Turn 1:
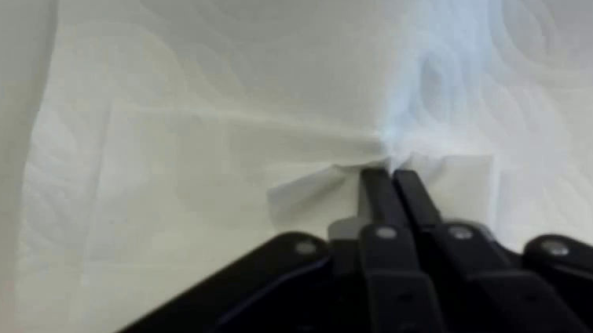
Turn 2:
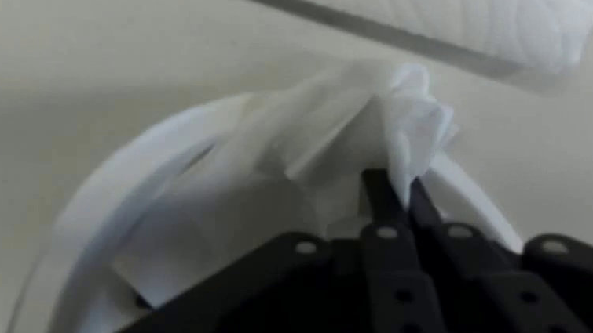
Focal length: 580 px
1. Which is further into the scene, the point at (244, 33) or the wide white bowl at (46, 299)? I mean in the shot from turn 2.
the wide white bowl at (46, 299)
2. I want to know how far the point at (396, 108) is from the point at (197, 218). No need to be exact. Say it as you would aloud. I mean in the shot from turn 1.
three inches
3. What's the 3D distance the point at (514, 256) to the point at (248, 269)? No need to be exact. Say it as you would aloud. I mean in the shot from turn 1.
two inches
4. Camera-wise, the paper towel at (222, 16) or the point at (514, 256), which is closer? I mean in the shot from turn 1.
the point at (514, 256)
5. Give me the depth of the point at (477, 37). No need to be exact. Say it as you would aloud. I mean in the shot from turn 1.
seven inches
